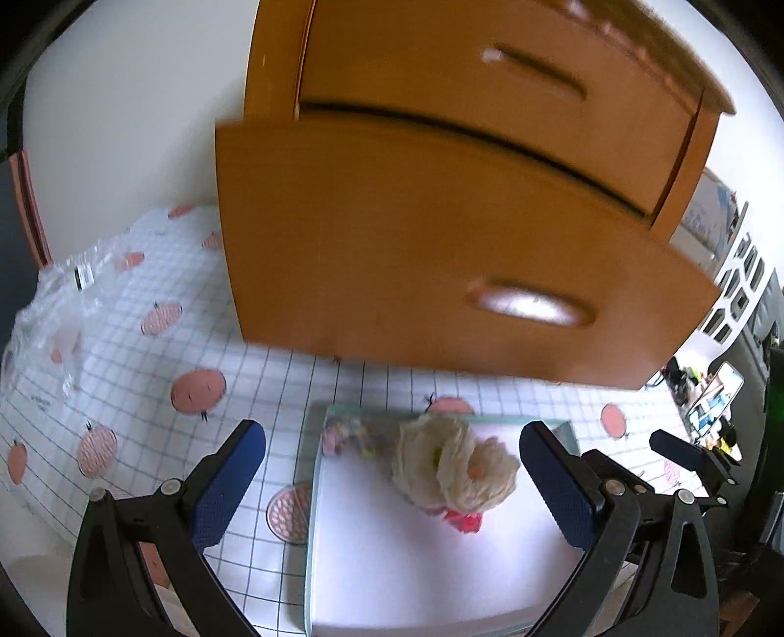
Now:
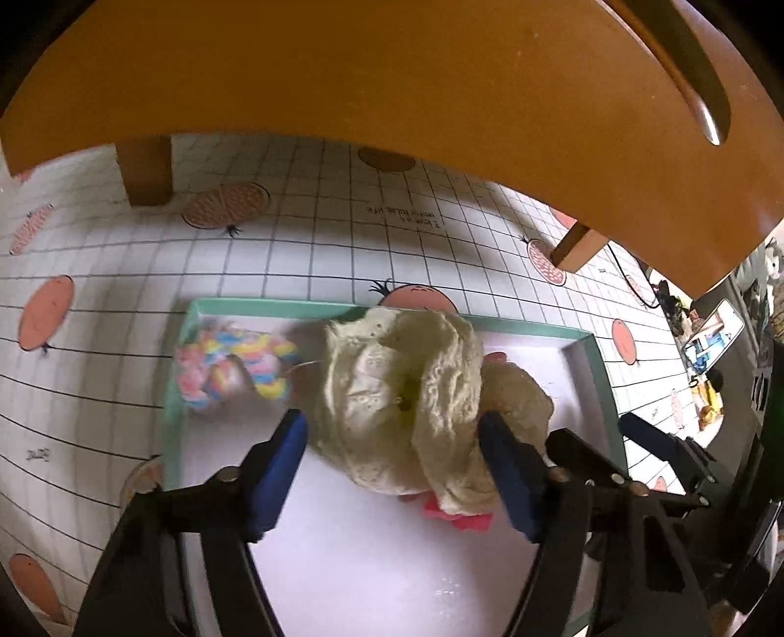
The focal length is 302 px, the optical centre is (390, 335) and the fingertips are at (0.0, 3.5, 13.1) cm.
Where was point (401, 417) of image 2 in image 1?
[433, 466]
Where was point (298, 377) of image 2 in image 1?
[382, 447]
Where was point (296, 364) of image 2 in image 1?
[381, 441]
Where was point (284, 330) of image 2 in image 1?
[376, 423]
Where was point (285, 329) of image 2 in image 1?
[376, 422]
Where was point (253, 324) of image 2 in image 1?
[361, 419]
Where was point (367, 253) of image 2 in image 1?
[420, 377]
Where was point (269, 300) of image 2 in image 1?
[365, 406]
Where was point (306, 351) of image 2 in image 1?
[386, 434]
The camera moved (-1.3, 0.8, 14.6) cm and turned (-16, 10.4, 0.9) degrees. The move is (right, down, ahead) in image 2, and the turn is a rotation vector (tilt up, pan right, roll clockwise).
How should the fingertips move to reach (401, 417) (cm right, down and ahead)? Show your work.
Same point in image 1: (433, 466)
Lens distortion: too large to triangulate
Depth by eye ≈ 12.2 cm
Right of the camera = (x - centre x) × depth / focal length = (401 - 390) × 12.2 / 302 = 0.4 cm
Down from the camera = (y - centre y) × depth / focal length = (417 - 335) × 12.2 / 302 = 3.3 cm
From the fingertips = (right, down, depth) - fingertips = (0.4, 3.3, 12.2) - (0.0, 3.5, 13.1) = (0.4, -0.2, -0.9) cm
Would the fingertips close on that exact spot? yes
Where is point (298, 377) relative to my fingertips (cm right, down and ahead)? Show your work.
Same point in image 1: (382, 447)
Lens distortion: too large to triangulate
Depth by eye ≈ 14.7 cm
Right of the camera ≈ -4.7 cm
Down from the camera ≈ 2.1 cm
From the fingertips = (right, down, depth) - fingertips = (-4.7, 2.1, 14.7) - (0.0, 3.5, 13.1) = (-4.7, -1.4, 1.6) cm
Would the fingertips close on that exact spot? no
